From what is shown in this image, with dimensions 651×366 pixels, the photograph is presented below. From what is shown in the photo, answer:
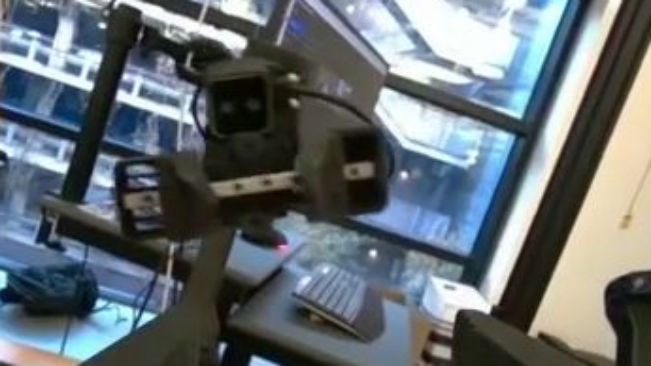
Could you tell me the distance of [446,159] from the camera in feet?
12.311

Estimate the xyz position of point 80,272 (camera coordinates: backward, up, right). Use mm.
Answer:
(-3188, -486, -1336)

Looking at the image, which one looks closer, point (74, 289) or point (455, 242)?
point (74, 289)

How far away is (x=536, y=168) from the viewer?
145.81 inches

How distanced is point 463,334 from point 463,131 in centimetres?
374.8

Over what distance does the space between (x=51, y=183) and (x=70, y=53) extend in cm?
73.2

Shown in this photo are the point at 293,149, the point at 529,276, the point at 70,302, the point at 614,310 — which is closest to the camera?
the point at 293,149

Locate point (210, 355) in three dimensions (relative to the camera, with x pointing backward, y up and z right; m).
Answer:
(-0.722, -0.211, -0.141)

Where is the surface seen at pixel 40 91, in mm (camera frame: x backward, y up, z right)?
(-3304, 511, -1587)

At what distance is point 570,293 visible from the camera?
3252 mm

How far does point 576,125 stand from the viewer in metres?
0.742

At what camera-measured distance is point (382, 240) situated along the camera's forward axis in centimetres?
370.0

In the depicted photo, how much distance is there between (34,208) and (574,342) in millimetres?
3050

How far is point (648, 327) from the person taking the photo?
87.1 cm

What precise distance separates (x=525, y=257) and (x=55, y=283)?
2.869m

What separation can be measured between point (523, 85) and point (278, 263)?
2.797 meters

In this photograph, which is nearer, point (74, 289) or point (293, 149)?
point (293, 149)

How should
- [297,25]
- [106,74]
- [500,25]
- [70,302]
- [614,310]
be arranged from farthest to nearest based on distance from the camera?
1. [500,25]
2. [70,302]
3. [106,74]
4. [297,25]
5. [614,310]

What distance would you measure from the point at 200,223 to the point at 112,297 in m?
3.174

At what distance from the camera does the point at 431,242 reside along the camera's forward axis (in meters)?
3.780

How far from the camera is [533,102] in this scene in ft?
12.345

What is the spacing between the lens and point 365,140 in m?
0.433
